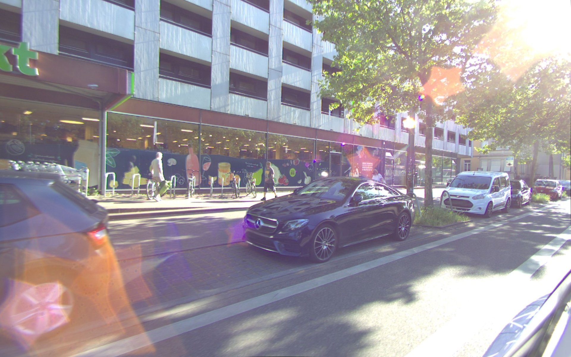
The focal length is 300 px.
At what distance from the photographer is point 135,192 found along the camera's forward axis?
12.2 meters

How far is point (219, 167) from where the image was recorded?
14.7m

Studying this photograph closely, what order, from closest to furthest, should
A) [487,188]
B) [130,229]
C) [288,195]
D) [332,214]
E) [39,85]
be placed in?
1. [332,214]
2. [288,195]
3. [130,229]
4. [39,85]
5. [487,188]

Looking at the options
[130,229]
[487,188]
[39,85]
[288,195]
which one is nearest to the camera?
[288,195]

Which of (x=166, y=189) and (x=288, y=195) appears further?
(x=166, y=189)

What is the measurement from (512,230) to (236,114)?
39.6ft

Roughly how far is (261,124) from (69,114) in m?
8.70

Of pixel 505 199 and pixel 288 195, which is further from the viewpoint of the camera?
pixel 505 199

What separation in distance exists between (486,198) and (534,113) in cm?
1311

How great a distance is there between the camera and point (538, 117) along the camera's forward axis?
2002cm

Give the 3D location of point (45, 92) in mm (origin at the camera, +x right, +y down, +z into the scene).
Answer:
(-8225, -2783, 10278)

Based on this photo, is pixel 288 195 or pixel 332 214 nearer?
pixel 332 214

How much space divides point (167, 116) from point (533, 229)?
1376 centimetres

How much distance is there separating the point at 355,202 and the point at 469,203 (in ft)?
26.9

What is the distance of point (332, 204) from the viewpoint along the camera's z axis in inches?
213

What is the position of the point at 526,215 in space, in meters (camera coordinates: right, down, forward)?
(10.00, 1.57, 12.06)

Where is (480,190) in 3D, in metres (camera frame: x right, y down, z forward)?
(7.81, 0.59, 11.63)

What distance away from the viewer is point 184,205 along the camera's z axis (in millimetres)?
10088

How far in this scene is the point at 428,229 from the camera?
834 centimetres

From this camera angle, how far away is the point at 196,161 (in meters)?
13.9

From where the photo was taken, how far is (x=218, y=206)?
34.2 ft

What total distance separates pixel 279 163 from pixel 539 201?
1644 cm

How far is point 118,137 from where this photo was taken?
21287mm
